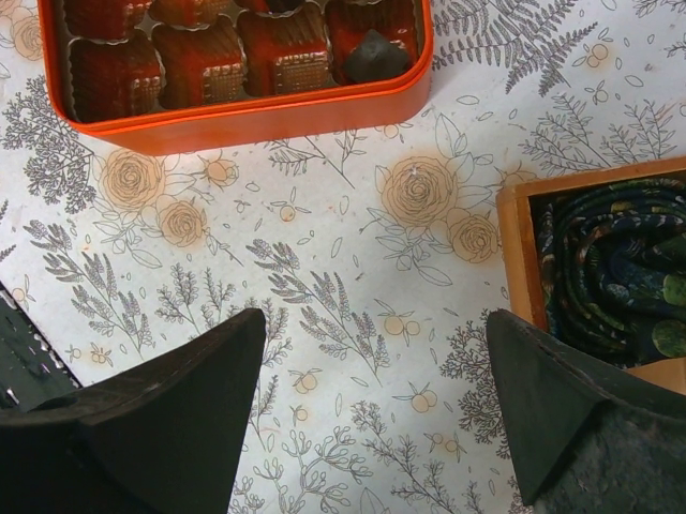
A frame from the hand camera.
**Can you tell me which is farther away, pixel [321, 414] or pixel [169, 466]? Reply in plain English.**
From the camera's viewpoint, the farther of pixel [321, 414] and pixel [169, 466] is pixel [321, 414].

**Pixel [198, 162] is how far from the camera? Reply in plain English.**
The estimated depth of pixel [198, 162] from the camera is 28.3 cm.

**Between pixel [611, 439] and pixel [545, 197], which is nearer the lens? Reply in plain English.**
When pixel [545, 197] and pixel [611, 439] are compared by distance to the camera, the closer is pixel [611, 439].

